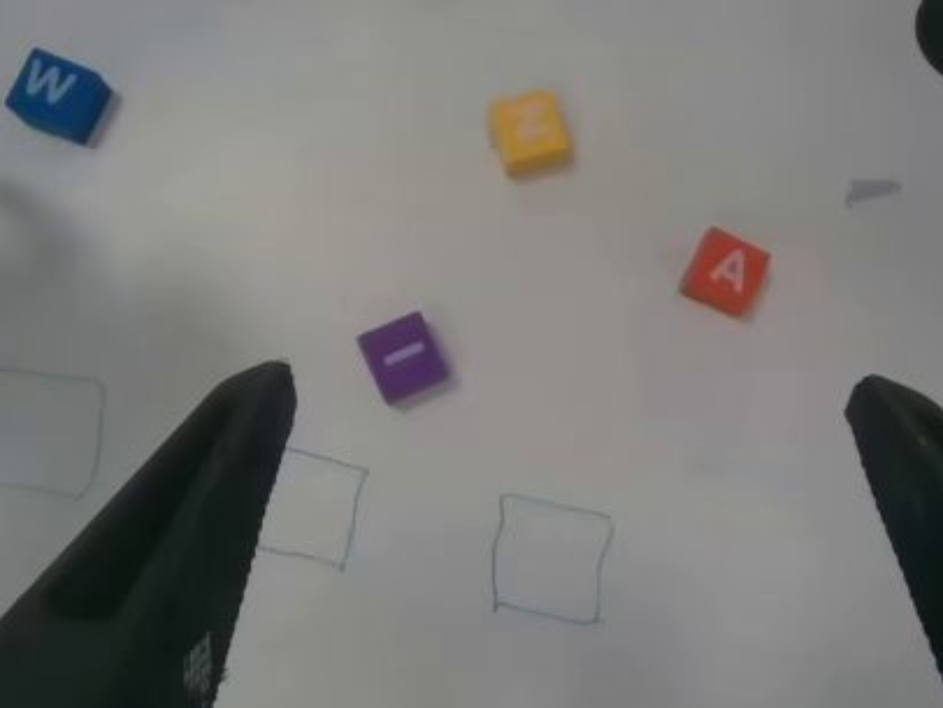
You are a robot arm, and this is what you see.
Operator: How far off is the purple block at pixel (402, 356) from whoever took this picture?
A) 18.5 cm B) 31.9 cm
Robot: B
Operator: What gripper opening do I need for the purple block at pixel (402, 356)?
A) 0.6 cm B) 2.7 cm C) 1.3 cm
Robot: B
Operator: What gripper opening do I need for the yellow block at pixel (530, 135)?
A) 5.8 cm B) 3.1 cm
Robot: B
Operator: Judging from the image, how far is the purple block at pixel (402, 356) from the yellow block at pixel (530, 135)?
A) 6.2 cm B) 3.4 cm C) 11.5 cm D) 21.3 cm
Robot: C
Operator: How far from the camera would you say the yellow block at pixel (530, 135) is?
A) 33.6 cm B) 15.7 cm C) 71.9 cm
Robot: A
Operator: Edge to edge, how wide is the orange-red block at pixel (732, 263)?
A) 1.1 cm B) 3.1 cm C) 1.9 cm D) 5.1 cm
Robot: B
